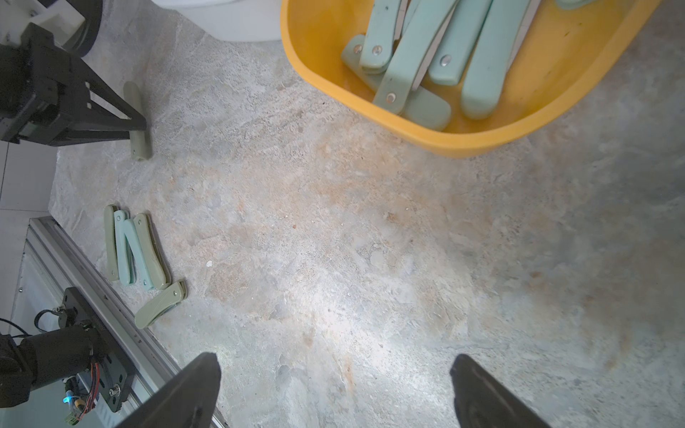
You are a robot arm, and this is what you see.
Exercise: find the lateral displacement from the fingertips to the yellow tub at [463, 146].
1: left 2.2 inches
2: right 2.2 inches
2
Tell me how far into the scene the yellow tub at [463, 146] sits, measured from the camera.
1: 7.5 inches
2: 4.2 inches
2
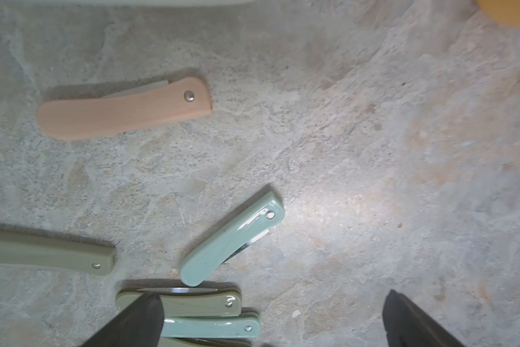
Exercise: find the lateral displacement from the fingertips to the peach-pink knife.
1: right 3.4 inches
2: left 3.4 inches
2
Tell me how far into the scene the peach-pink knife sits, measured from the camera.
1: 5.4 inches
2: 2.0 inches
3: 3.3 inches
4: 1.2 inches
1
